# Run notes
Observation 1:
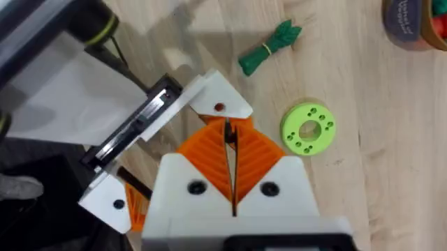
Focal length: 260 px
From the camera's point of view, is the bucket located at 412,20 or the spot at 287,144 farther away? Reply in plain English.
Between the spot at 287,144 and the bucket located at 412,20, the greater distance from the camera belongs to the spot at 287,144.
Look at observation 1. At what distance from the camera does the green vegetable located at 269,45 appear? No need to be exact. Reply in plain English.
From where the picture was taken, the green vegetable located at 269,45 is about 37 centimetres away.
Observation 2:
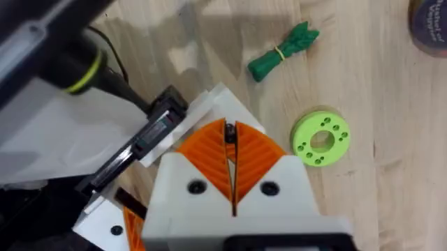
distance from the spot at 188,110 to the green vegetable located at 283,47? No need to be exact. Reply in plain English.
The Euclidean distance from the spot at 188,110 to the green vegetable located at 283,47 measures 20 centimetres.
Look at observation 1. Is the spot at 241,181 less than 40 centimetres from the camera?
yes
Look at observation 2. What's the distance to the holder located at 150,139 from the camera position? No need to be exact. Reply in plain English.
The camera depth at the holder located at 150,139 is 19 centimetres.
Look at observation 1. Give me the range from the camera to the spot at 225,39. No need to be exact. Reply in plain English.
The camera is separated from the spot at 225,39 by 38 centimetres.
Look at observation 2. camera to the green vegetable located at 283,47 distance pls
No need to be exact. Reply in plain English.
The camera depth at the green vegetable located at 283,47 is 34 centimetres.
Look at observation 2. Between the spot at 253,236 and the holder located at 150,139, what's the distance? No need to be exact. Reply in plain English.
A string stretched from the spot at 253,236 to the holder located at 150,139 would measure 12 centimetres.
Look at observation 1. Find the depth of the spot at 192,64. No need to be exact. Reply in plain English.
By my estimate, the spot at 192,64 is 39 centimetres from the camera.
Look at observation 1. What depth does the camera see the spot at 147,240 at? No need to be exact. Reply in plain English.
The distance from the camera to the spot at 147,240 is 12 centimetres.
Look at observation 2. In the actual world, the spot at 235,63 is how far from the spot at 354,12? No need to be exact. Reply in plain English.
distance from the spot at 235,63 to the spot at 354,12 is roughly 18 centimetres
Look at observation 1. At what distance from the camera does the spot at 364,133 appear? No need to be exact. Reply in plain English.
The camera's distance to the spot at 364,133 comes out to 45 centimetres.
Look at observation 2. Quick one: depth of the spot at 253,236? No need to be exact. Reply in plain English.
Seen from the camera, the spot at 253,236 lies at a depth of 9 centimetres.
